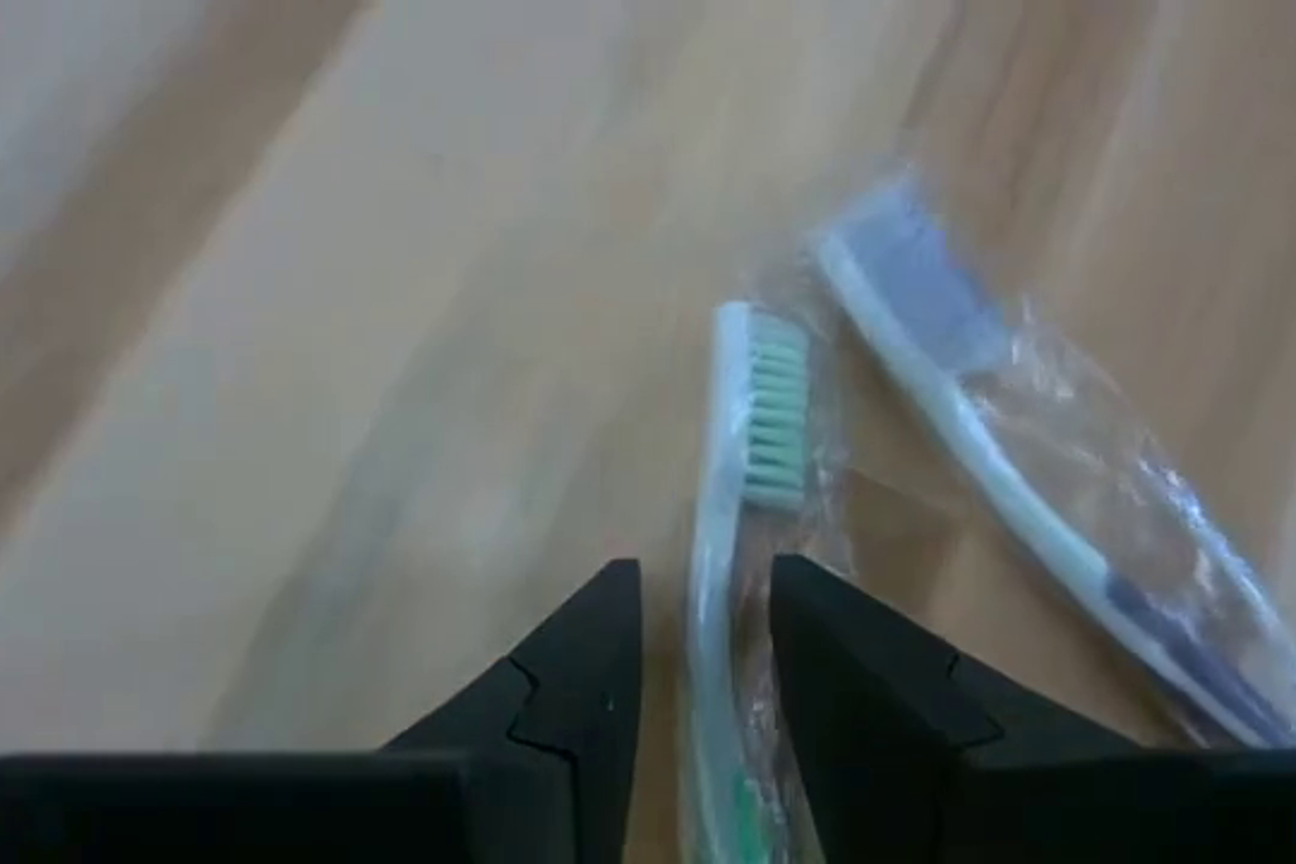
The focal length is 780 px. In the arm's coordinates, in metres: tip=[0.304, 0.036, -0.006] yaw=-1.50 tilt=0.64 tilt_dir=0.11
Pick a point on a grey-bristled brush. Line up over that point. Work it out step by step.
Grey-bristled brush: pixel (999, 481)
Where the gripper would land: (715, 575)
Offset right in the image ~ 0.042 m
Offset up in the image ~ 0.013 m
Image right, in the arm's axes = (cos(yaw), sin(yaw)) = (cos(-1.50), sin(-1.50)) = (0.071, -0.997)
Image up, in the arm's axes = (-sin(yaw), cos(yaw)) = (0.997, 0.071)
Move = offset right * image right + offset up * image up = 0.042 * (0.071, -0.997) + 0.013 * (0.997, 0.071) = (0.016, -0.041) m
New position = tip + move = (0.304, 0.036) + (0.016, -0.041) = (0.320, -0.005) m
Distance to move = sqrt(0.016**2 + (-0.041)**2) = 0.044 m
Lined up to begin with (within 0.02 m)? 0.044 >= 0.02, so no
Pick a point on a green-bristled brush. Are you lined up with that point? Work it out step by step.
Green-bristled brush: pixel (759, 411)
Where the gripper would land: (715, 575)
Offset right in the image ~ 0.007 m
Offset up in the image ~ 0.024 m
Image right, in the arm's axes = (cos(yaw), sin(yaw)) = (cos(-1.50), sin(-1.50)) = (0.071, -0.997)
Image up, in the arm's axes = (-sin(yaw), cos(yaw)) = (0.997, 0.071)
Move = offset right * image right + offset up * image up = 0.007 * (0.071, -0.997) + 0.024 * (0.997, 0.071) = (0.024, -0.005) m
New position = tip + move = (0.304, 0.036) + (0.024, -0.005) = (0.328, 0.031) m
Distance to move = sqrt(0.024**2 + (-0.005)**2) = 0.025 m
Lined up (within 0.02 m)? 0.025 >= 0.02, so no
